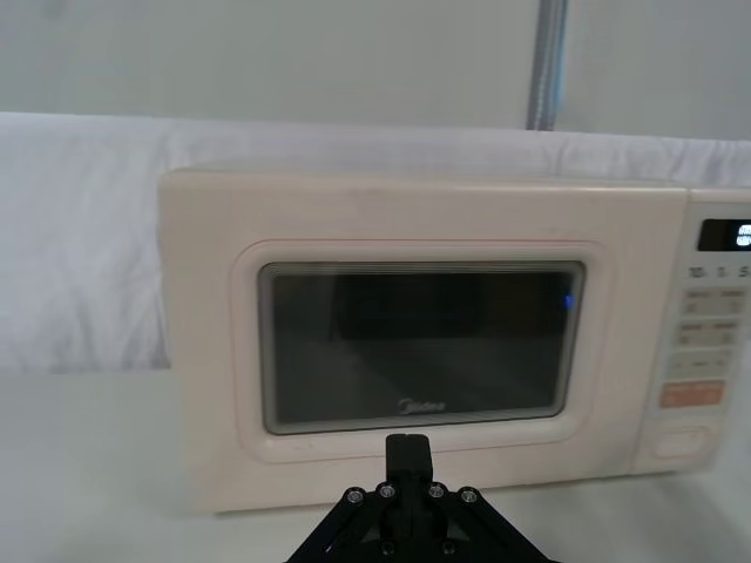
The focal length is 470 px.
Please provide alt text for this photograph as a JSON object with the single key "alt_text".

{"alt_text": "A pale microwave oven with a dark door window on a white surface, with part of a black gripper in the foreground."}

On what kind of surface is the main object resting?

A plain white surface

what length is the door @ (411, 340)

My estimate is 22.7 cm.

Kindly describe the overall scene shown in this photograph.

A pale, cream-coloured microwave oven with a control panel on its right side stands on a white surface. Behind it are a white cloth and a light grey background with a vertical strip. Part of a black gripper is visible at the bottom of the view.

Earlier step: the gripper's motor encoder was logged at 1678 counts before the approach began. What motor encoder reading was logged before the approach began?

1678 counts

